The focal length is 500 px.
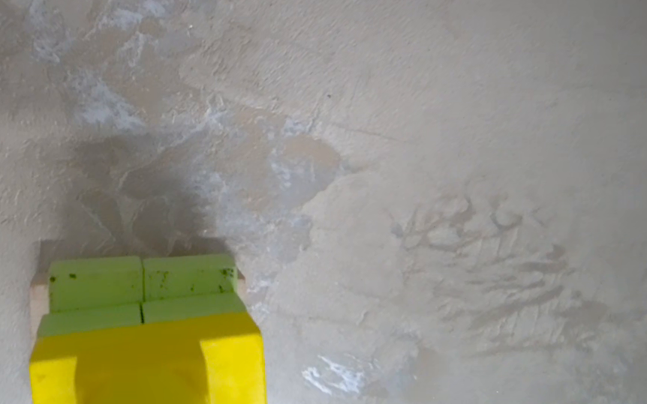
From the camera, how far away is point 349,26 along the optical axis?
19.8cm

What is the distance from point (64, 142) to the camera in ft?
0.53

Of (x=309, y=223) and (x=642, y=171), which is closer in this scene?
(x=309, y=223)

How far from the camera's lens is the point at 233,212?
19.0cm

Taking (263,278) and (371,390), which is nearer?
(263,278)

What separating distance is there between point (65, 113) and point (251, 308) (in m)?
0.10

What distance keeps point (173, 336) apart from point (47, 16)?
11.1 cm

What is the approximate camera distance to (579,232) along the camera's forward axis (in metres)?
0.25

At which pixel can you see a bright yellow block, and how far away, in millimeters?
(232,383), 133 millimeters

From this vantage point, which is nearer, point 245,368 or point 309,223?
point 245,368

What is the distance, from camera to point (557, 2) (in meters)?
0.23

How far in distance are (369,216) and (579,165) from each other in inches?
3.50

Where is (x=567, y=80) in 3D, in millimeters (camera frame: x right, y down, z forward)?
(89, -46, 237)

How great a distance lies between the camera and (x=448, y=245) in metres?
0.23

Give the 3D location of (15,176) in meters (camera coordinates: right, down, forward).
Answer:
(-0.107, -0.008, 0.156)

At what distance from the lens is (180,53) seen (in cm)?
17.4

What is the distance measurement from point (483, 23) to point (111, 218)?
15.9 centimetres

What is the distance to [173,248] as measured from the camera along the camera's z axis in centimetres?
18.2
